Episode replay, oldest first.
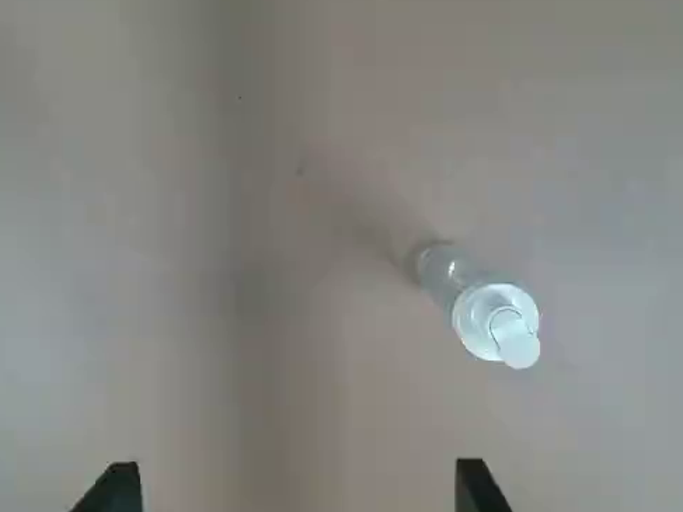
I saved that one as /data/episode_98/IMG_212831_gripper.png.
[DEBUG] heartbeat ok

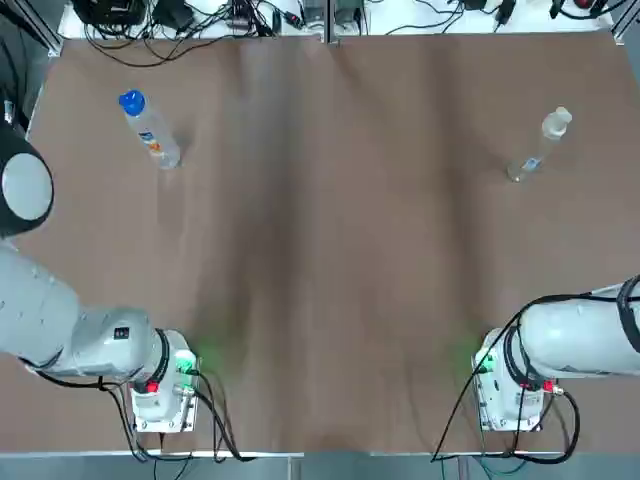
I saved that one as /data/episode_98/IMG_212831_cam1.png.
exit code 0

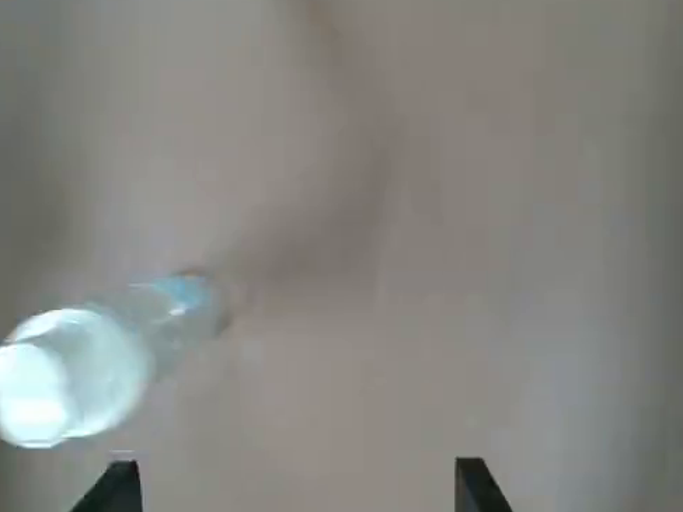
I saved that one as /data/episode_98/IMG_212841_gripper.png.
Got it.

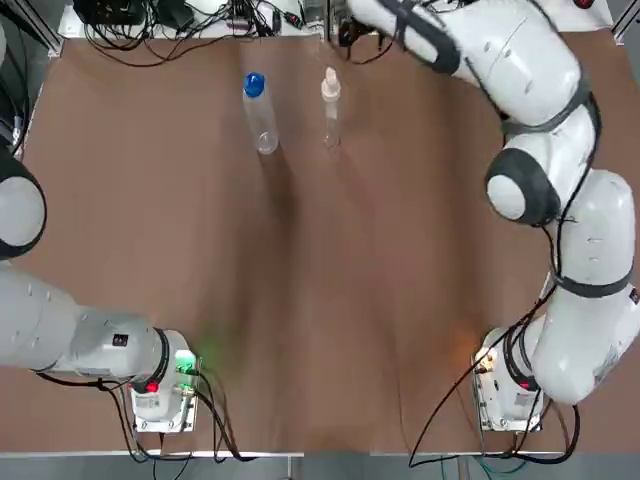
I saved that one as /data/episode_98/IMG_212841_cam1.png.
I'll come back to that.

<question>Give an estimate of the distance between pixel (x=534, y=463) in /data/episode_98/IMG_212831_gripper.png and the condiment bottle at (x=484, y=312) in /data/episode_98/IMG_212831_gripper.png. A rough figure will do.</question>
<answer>37 cm</answer>
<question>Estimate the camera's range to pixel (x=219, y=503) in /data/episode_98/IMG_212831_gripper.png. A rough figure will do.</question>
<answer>67 cm</answer>
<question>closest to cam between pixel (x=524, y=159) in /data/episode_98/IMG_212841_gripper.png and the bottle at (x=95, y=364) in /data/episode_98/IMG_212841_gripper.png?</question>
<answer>the bottle at (x=95, y=364) in /data/episode_98/IMG_212841_gripper.png</answer>
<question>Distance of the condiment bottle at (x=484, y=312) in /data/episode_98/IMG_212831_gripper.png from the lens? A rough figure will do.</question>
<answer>39 cm</answer>
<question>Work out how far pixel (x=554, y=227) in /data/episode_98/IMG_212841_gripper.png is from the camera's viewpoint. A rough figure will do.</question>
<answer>48 cm</answer>
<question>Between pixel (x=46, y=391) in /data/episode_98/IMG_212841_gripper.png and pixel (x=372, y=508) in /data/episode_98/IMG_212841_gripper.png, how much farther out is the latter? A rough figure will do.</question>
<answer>25 cm</answer>
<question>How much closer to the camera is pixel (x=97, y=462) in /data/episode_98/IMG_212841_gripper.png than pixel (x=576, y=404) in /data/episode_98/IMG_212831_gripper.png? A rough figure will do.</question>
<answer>18 cm</answer>
